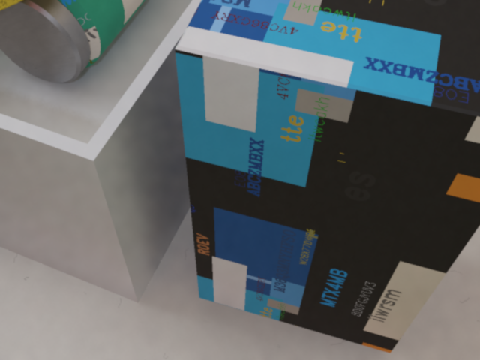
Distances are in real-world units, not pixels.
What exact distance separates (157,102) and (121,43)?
7.45 inches

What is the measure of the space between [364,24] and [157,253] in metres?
0.17

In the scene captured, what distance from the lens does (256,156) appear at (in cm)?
18.5

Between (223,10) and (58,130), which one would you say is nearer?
(223,10)

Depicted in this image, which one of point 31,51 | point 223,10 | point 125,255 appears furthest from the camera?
point 31,51

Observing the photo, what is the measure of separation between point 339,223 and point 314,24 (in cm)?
7.3

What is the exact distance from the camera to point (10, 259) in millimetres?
306

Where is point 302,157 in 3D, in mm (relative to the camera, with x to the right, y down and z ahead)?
(20, -7, 179)

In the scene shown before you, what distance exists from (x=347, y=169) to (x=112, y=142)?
3.32 inches

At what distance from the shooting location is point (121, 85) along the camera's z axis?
0.38 m

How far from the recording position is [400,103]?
5.89 inches

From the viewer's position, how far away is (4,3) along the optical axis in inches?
12.27

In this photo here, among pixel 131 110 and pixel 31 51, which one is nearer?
pixel 131 110

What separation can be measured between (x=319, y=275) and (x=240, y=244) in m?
0.04

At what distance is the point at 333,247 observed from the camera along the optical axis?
21.7cm

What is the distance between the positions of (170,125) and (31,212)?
0.07 m

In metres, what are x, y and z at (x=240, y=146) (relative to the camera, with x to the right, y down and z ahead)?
(0.000, -0.011, 0.184)

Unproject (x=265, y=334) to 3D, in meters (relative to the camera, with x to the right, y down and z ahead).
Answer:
(0.013, 0.077, 0.284)

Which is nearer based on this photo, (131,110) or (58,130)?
(131,110)

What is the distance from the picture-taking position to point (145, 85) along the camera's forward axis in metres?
0.22

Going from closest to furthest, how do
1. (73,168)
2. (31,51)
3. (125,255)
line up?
(73,168), (125,255), (31,51)

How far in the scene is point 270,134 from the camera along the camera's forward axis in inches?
6.88

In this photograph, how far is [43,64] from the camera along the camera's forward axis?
1.177ft
